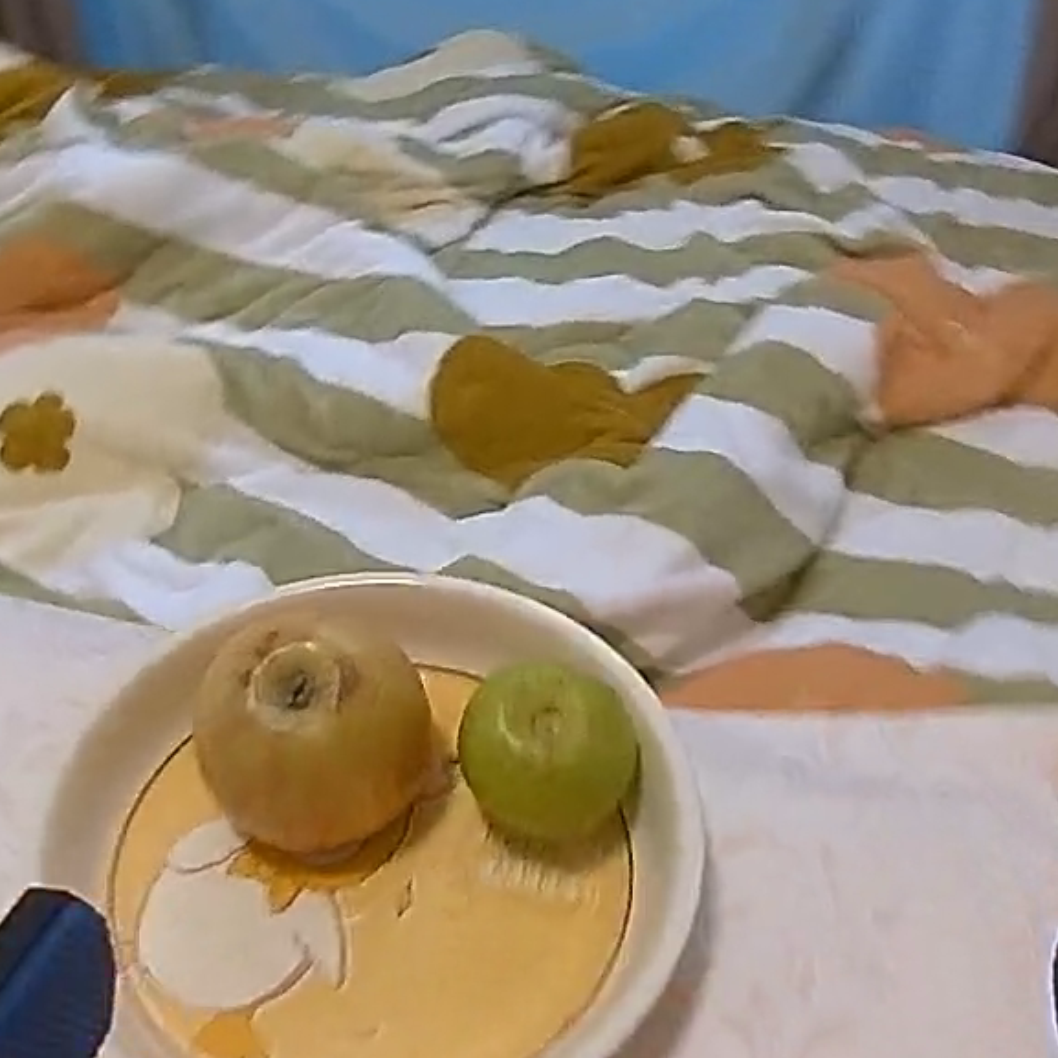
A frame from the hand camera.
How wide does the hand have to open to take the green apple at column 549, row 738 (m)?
approx. 0.051 m
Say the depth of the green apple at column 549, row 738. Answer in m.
approx. 0.314 m
